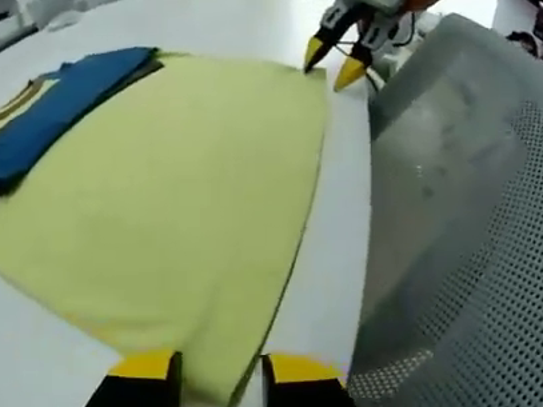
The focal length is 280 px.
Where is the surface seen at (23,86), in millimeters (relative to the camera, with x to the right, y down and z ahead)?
(-397, -212, 305)

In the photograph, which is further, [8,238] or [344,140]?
[344,140]

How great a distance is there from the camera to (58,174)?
0.178 metres

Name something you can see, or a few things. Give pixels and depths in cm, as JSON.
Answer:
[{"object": "pale yellow cloth template", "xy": [184, 215], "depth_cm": 16.8}, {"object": "yellow collar", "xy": [19, 110], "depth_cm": 24.3}]

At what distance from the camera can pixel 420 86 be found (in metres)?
0.265

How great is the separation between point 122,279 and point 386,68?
103.7cm

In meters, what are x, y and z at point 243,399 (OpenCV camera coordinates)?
(-0.010, 0.087, 0.105)

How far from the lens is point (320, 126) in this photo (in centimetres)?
25.8

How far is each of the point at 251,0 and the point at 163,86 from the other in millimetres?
867

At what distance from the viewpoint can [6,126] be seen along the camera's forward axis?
217mm

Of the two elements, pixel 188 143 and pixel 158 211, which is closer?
pixel 158 211

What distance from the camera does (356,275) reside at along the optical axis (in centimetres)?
15.8

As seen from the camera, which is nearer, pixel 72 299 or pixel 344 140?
pixel 72 299

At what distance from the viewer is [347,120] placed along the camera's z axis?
275mm

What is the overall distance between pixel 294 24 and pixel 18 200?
2.150 feet

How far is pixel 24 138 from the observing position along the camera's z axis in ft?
0.646

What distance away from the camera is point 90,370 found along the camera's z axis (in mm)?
98

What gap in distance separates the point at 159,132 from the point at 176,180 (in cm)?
6.4
